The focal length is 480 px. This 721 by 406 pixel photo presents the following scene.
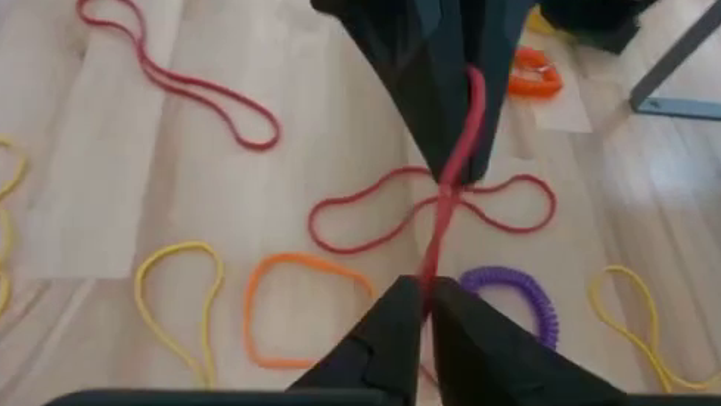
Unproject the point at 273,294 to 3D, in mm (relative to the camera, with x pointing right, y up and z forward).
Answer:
(-41, -43, 227)

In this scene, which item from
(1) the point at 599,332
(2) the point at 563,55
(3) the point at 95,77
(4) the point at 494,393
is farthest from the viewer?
(2) the point at 563,55

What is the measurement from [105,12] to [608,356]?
0.351 m

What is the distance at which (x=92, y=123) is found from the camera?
0.261 meters

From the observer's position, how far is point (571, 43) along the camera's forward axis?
0.363 metres

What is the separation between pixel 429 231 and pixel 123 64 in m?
0.201

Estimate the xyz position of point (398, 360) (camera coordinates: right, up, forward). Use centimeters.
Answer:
(0.5, -2.2, 6.6)

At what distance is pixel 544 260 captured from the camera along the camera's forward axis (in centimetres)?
25.9

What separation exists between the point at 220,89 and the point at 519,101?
0.193 m

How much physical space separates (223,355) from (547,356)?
0.173 meters

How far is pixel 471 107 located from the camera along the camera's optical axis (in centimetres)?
12.3

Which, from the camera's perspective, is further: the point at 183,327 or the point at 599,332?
the point at 599,332

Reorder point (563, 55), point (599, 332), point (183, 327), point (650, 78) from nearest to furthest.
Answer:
point (183, 327) → point (599, 332) → point (650, 78) → point (563, 55)

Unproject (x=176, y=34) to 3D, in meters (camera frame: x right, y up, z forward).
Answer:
(-0.114, 0.104, 0.303)

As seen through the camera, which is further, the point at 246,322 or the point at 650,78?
the point at 650,78

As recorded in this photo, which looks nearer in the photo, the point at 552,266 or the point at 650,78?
the point at 552,266

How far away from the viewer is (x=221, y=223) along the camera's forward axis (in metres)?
0.242

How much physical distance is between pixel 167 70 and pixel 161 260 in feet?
0.401

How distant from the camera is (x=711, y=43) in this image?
396 millimetres

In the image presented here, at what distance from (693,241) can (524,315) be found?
5.26 inches

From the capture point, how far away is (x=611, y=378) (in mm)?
230

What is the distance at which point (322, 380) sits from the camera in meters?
0.061

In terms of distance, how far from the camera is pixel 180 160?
0.257 m
